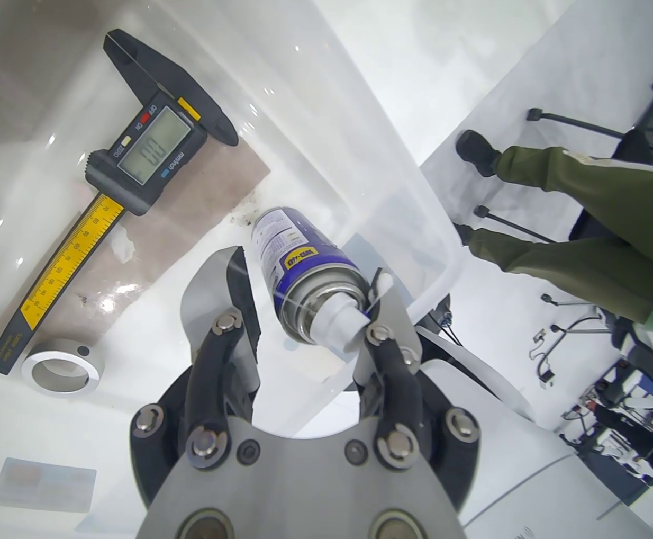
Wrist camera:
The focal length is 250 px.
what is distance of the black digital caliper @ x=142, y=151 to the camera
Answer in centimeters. 11.9 cm
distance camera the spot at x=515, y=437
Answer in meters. 0.312 m
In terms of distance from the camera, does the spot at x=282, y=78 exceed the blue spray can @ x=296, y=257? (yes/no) Yes
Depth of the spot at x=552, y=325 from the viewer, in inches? 82.7 in
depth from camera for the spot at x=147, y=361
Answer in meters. 0.193 m
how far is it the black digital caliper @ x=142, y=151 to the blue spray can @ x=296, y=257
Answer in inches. 3.8 in
